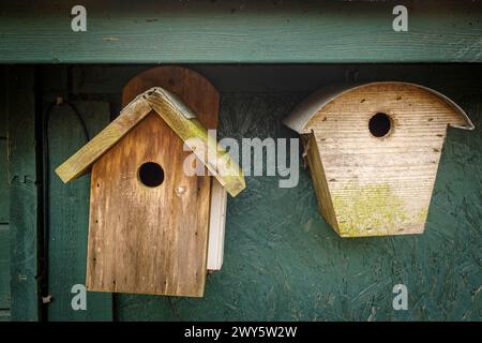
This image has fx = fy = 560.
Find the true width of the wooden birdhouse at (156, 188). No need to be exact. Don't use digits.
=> nine inches
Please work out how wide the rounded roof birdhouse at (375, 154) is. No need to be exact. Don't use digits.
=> eight inches
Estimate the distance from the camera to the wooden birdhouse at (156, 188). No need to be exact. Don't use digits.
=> twenty-seven inches
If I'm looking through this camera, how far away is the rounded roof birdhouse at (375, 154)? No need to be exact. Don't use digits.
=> twenty-nine inches
